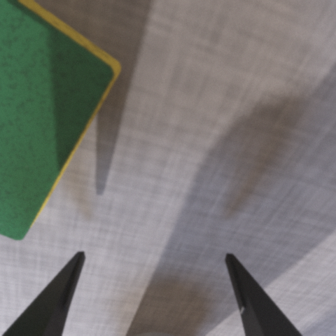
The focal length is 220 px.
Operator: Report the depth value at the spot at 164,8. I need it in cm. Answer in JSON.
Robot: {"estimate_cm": 7.9}
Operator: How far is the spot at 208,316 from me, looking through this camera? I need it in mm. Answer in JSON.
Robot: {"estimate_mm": 181}
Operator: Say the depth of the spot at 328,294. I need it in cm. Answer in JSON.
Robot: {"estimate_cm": 17.4}
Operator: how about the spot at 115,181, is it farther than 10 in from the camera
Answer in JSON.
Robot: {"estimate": false}
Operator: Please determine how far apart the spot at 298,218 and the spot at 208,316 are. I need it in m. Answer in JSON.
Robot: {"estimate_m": 0.111}
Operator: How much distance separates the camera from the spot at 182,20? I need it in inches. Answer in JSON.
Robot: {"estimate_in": 3.2}
